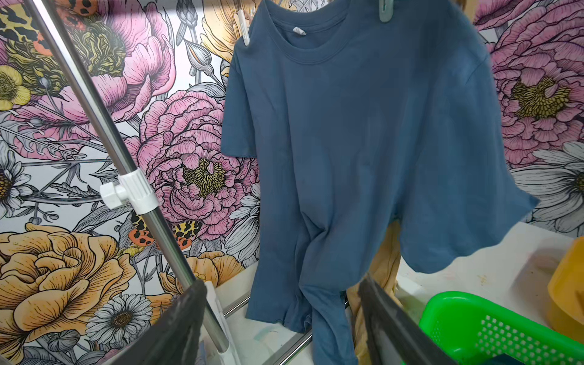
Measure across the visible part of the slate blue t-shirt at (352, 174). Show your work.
True size ≈ 39.5 cm
Opposite edges: (261, 189), (503, 152)
Size in pixels = √((503 − 261)² + (189 − 152)²) = 245 px
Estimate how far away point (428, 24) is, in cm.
20.5
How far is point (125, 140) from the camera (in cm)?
41.6
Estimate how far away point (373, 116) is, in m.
0.27
